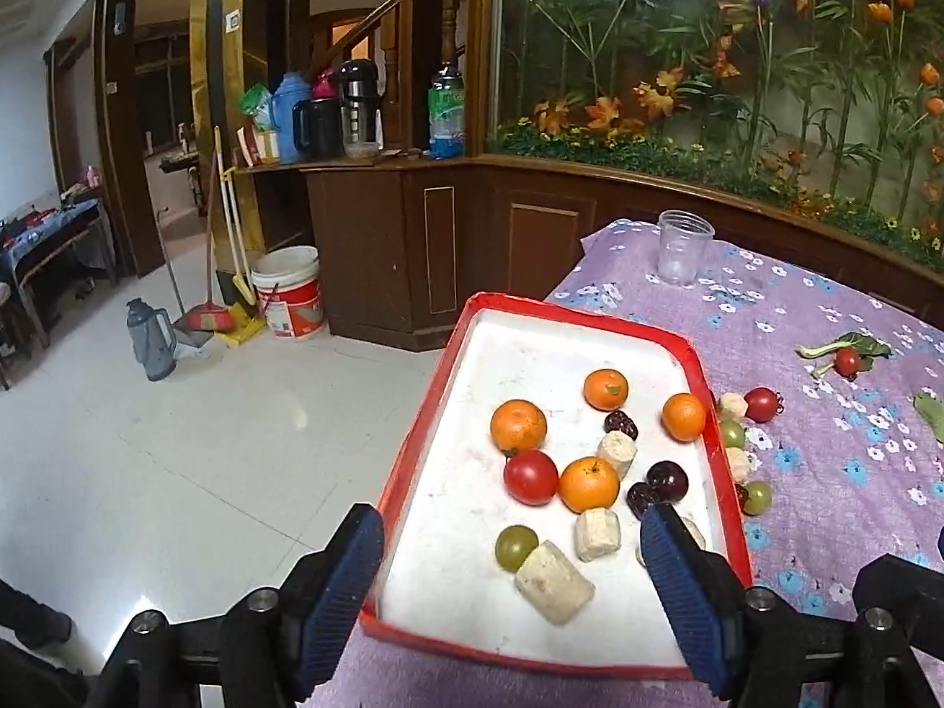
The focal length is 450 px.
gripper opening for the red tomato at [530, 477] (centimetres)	3
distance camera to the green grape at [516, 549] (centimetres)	22
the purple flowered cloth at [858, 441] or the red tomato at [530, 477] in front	red tomato
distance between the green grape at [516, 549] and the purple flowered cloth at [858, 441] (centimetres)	35
